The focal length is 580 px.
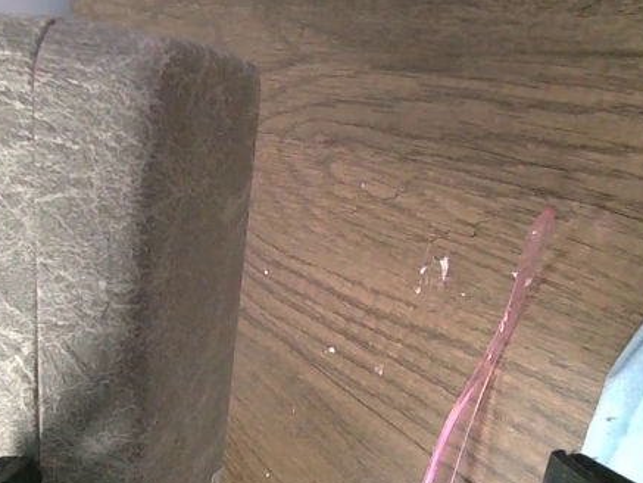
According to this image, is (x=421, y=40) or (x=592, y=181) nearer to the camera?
(x=592, y=181)

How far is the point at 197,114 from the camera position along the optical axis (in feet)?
0.291

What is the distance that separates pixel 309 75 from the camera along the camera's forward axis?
31.3cm

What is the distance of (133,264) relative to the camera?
7.9 cm

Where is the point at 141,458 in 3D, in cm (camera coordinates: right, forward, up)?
(-2.9, 8.8, -3.5)

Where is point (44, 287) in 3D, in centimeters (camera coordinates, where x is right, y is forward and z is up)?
(-4.0, 8.0, -0.7)

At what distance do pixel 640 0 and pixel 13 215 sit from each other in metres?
0.199

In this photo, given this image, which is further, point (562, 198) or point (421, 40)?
point (421, 40)

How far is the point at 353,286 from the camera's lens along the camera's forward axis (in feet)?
0.960

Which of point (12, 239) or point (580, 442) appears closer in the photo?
point (12, 239)

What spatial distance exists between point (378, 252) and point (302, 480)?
0.148 m

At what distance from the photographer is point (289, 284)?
0.331 metres

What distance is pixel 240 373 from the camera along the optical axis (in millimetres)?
371

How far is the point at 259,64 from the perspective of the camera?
1.130ft

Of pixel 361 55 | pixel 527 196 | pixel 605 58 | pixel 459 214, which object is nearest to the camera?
pixel 605 58

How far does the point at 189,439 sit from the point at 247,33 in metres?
0.293

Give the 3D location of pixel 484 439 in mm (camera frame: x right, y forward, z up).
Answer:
(68, 239, -83)

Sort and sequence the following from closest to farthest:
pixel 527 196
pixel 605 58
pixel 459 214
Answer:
pixel 605 58 → pixel 527 196 → pixel 459 214

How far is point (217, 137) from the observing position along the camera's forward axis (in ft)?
0.323

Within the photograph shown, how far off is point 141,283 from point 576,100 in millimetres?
181

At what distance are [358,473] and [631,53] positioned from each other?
221 millimetres

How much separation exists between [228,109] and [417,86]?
174 millimetres

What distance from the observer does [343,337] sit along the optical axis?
0.299m
